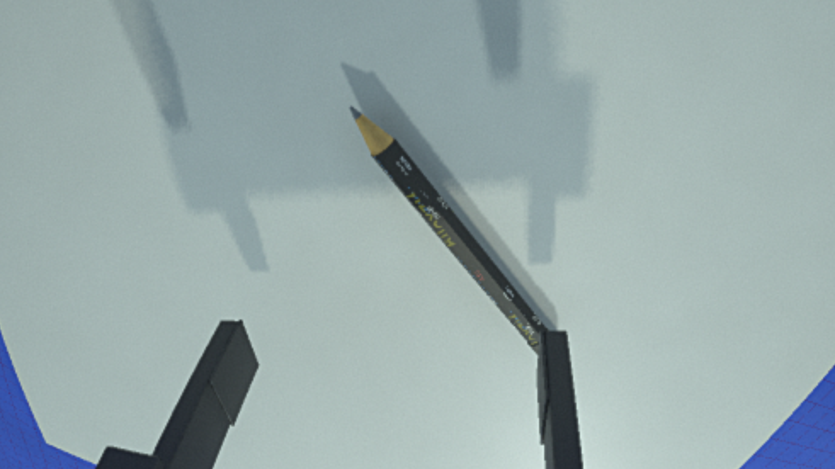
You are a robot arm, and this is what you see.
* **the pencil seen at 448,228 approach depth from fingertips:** 2.4 cm
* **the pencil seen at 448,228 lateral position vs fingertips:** 1.7 cm to the right
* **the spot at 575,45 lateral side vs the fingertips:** Right
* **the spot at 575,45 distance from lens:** 13.9 cm
